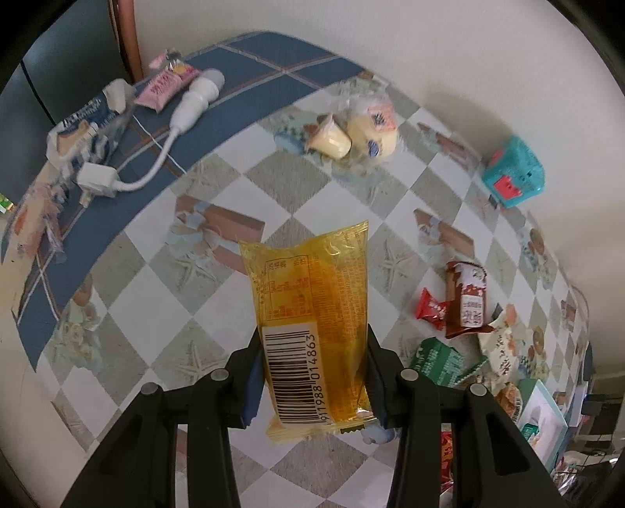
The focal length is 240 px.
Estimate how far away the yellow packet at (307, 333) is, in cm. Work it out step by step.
Real size ≈ 4.4 cm
Edges: (262, 340), (366, 324)
Size in pixels = √((366 − 262)² + (340 − 324)²) = 105 px
Distance from the camera = focal length × real size / size in pixels = 240 × 4.4 / 105 = 10.1 cm
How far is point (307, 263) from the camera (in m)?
0.10
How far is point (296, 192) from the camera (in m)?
0.22
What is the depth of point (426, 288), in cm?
21.7
